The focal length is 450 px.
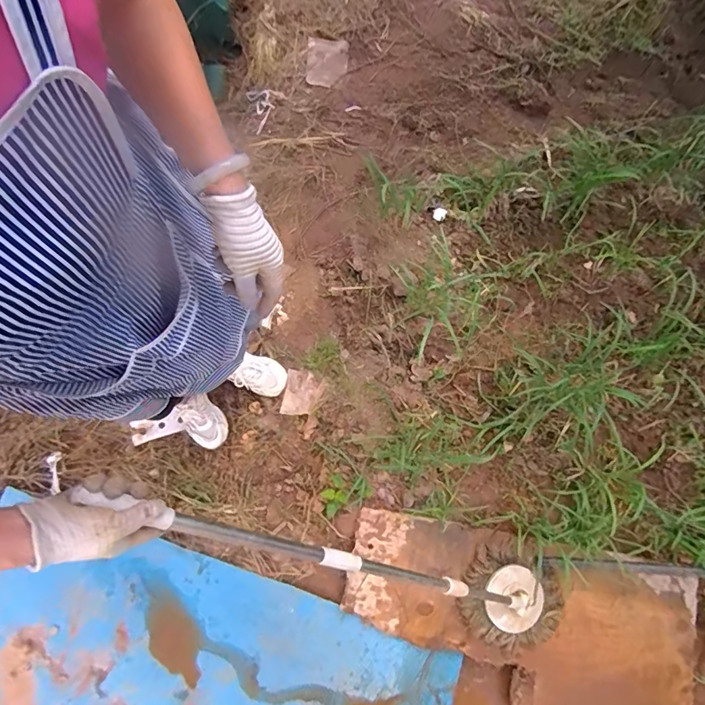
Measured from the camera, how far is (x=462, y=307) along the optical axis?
1.248m

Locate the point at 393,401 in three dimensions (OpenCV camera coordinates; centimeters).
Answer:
(11.2, 13.4, 122.5)

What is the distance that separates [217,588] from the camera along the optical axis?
115.9 centimetres

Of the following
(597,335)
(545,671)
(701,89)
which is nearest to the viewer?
(545,671)

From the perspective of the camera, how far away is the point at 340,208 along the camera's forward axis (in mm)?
1404

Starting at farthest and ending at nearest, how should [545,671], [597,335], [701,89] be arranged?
[701,89] → [597,335] → [545,671]

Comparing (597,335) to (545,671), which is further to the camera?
(597,335)

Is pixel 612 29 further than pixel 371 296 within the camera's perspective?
Yes

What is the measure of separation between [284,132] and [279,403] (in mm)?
882

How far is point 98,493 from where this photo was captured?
0.483m

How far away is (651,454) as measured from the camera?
48.82 inches

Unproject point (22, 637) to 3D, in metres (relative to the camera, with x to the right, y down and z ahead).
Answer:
(-0.829, 0.717, 1.123)

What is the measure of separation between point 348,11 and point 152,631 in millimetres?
1990

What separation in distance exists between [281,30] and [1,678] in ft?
6.652

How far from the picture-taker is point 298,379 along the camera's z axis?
1259 millimetres

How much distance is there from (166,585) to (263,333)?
714 mm

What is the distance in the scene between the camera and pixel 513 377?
126.2 centimetres

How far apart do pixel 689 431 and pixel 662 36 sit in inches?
52.15

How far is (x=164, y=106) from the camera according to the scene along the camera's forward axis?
0.428 metres

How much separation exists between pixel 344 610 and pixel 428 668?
0.852 ft

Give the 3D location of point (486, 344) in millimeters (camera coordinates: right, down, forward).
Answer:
(383, -22, 1275)

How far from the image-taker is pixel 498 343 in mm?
1296
